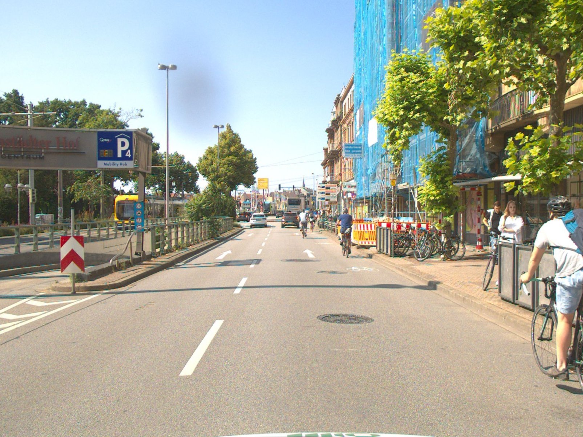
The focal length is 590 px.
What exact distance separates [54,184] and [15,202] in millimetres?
4018

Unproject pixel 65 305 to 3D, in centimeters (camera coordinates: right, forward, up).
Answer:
(-408, 1071, -150)

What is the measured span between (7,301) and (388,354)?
8.29m

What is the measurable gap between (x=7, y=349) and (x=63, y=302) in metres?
3.84

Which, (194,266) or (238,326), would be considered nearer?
(238,326)

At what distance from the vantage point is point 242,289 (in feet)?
40.1

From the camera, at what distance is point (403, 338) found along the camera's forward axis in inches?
292

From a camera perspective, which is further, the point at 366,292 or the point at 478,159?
the point at 478,159

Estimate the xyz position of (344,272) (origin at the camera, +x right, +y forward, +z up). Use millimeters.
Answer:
(1430, 15861, -1389)

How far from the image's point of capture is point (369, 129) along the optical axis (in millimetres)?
41614

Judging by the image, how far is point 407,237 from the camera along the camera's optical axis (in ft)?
67.9

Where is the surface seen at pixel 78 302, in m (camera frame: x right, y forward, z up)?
(-4.02, 11.18, -1.50)

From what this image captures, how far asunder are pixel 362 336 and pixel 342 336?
0.27 meters

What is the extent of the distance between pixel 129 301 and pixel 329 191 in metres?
52.5

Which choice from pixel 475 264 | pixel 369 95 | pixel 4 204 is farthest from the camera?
pixel 4 204

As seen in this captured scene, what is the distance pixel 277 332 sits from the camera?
25.1 ft

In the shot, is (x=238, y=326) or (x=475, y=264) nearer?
(x=238, y=326)

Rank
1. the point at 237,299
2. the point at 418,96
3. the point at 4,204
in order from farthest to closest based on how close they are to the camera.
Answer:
the point at 4,204, the point at 418,96, the point at 237,299

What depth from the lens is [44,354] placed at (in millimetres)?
6819

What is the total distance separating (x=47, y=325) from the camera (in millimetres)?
8822

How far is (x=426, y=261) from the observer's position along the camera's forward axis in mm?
17885

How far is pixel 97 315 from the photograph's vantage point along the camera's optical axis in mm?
9533

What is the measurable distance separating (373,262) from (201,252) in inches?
359
